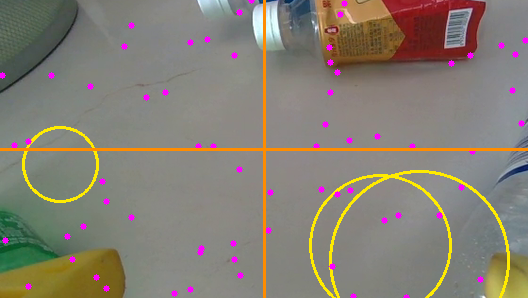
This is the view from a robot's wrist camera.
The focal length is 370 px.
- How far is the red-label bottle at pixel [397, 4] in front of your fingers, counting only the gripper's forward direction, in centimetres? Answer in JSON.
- {"result_cm": 13.7}
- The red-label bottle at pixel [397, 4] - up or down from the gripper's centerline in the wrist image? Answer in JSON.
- {"result": "up"}
